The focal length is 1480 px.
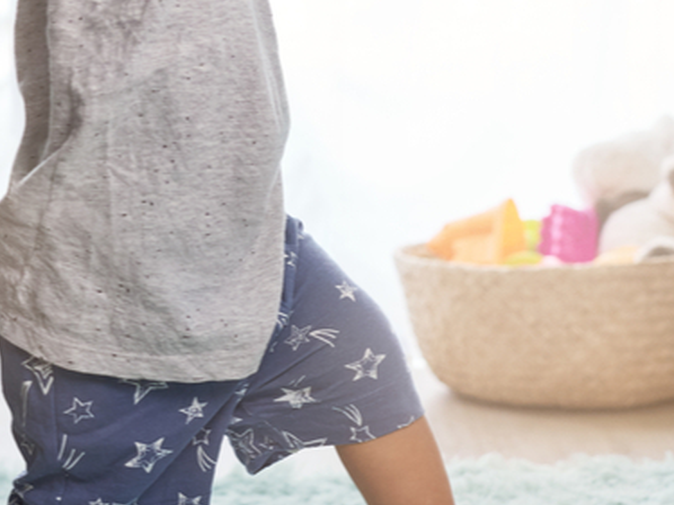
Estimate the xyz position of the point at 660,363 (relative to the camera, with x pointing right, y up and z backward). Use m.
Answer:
(0.39, -0.13, -1.83)

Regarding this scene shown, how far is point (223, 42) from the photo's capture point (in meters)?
0.87

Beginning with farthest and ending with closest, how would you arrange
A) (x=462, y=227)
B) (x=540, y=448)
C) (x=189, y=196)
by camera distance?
1. (x=462, y=227)
2. (x=540, y=448)
3. (x=189, y=196)

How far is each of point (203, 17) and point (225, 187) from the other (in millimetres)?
103

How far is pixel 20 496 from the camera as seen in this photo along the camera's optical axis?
3.00 ft

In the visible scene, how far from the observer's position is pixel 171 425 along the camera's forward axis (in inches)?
36.1

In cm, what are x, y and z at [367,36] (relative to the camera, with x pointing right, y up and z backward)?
(4, 31, -212)

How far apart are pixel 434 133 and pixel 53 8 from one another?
4.39 ft

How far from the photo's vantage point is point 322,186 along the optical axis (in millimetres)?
2136

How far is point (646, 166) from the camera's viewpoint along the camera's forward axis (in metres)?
1.99

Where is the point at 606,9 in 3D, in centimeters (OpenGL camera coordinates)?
(38, 35, -213)

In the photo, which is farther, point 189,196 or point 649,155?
point 649,155

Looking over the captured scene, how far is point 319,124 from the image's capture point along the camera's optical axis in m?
2.13

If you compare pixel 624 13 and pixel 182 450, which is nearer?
pixel 182 450

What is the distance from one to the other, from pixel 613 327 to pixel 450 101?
49cm

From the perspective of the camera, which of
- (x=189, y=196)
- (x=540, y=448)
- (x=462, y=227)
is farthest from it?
(x=462, y=227)

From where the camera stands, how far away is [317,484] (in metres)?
1.44

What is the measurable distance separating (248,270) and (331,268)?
0.40 feet

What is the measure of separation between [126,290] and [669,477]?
77 cm

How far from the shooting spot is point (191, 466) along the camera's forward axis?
0.96 metres

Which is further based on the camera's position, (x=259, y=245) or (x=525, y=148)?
(x=525, y=148)

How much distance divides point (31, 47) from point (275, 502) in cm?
63

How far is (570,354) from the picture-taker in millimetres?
1805
